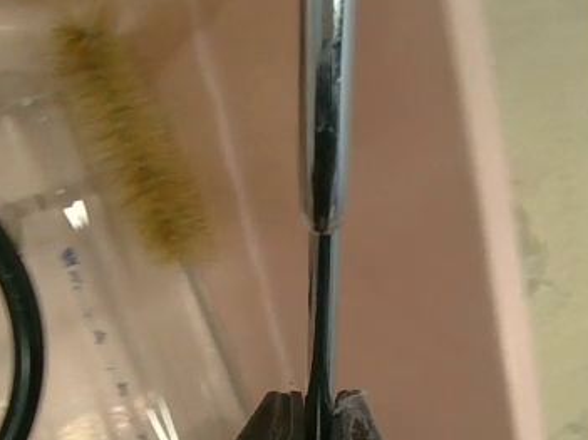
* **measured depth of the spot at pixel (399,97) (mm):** 175
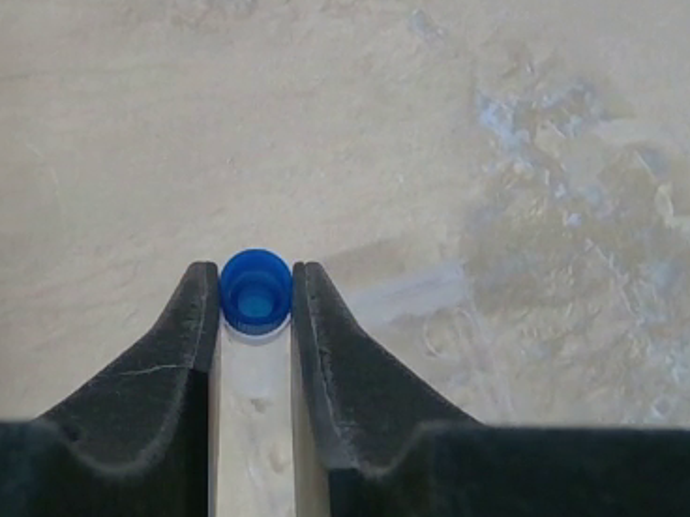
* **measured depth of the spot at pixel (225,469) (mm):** 252
